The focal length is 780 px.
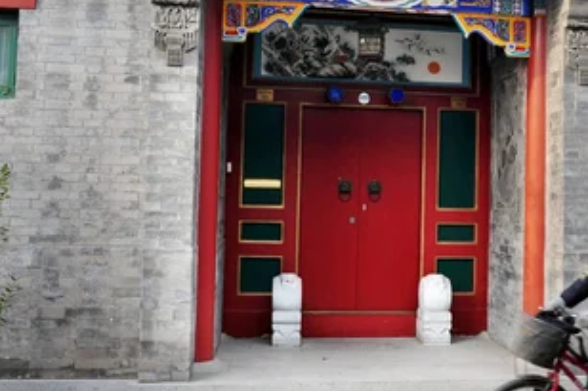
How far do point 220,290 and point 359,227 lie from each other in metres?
1.58

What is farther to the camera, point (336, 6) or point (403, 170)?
point (403, 170)

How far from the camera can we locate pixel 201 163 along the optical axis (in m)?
6.76

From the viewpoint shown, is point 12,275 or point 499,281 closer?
point 12,275

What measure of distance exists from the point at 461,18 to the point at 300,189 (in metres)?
2.50

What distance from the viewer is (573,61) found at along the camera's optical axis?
255 inches

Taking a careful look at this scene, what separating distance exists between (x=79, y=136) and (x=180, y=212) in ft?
3.53

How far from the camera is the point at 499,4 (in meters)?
6.76

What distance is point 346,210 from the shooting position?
8223mm

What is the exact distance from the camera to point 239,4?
22.0 ft

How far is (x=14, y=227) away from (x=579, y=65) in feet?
16.0

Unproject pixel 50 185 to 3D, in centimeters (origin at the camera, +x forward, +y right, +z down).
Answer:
(665, -194, -8)

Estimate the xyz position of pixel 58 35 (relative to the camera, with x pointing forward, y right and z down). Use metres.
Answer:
(6.65, -1.90, -1.31)

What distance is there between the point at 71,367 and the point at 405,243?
3.44 meters

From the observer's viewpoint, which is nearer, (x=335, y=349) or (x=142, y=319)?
(x=142, y=319)

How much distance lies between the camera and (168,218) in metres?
6.38

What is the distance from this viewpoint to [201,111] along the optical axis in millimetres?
6734

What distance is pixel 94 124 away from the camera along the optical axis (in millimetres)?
6647

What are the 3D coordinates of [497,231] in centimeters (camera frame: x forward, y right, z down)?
(797, 210, 38)

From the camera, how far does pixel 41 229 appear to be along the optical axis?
21.8 ft

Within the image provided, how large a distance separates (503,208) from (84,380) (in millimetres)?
4148
